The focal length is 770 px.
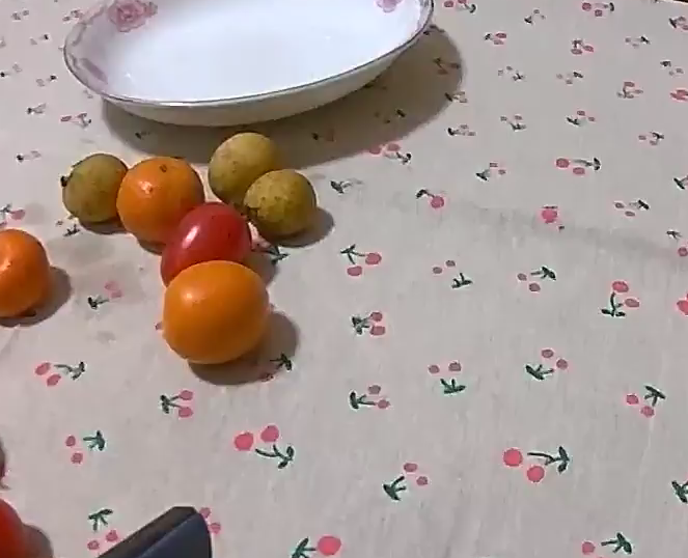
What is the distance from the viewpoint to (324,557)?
0.659 ft

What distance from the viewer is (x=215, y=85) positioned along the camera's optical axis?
0.375m

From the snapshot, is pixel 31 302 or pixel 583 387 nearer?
pixel 583 387

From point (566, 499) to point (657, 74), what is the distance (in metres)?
0.261

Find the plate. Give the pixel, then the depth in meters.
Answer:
[248,31], 0.416 meters

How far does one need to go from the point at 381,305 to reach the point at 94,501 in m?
0.117

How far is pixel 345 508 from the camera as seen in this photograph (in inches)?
8.35

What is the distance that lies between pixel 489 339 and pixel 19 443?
161 mm

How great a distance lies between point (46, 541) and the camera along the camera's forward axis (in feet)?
0.688

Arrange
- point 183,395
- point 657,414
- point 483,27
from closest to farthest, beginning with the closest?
1. point 657,414
2. point 183,395
3. point 483,27

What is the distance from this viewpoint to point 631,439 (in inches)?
8.62

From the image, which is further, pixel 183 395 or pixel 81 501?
pixel 183 395

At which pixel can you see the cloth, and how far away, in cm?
(664, 261), 27.2 cm

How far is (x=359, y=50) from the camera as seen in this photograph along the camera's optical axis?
38.8 centimetres

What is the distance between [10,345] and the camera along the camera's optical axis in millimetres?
267

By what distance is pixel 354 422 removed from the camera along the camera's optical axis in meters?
0.234

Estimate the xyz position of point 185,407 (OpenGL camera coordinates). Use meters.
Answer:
(-0.052, -0.040, -0.243)

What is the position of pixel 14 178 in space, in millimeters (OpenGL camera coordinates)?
(-157, 49, -341)

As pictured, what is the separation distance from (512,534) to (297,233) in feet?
0.477
